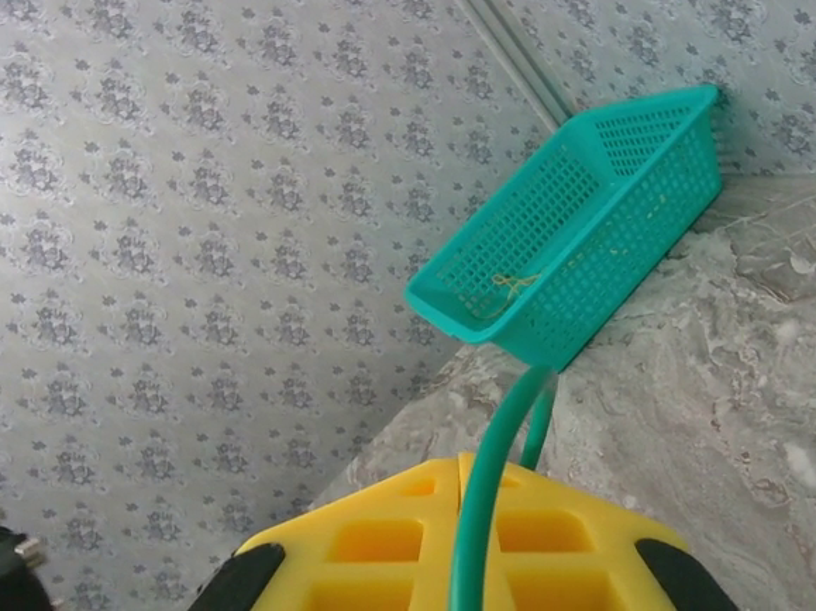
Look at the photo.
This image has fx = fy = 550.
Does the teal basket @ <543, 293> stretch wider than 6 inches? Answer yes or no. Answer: Yes
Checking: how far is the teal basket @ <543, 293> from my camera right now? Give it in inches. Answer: 19.3 inches
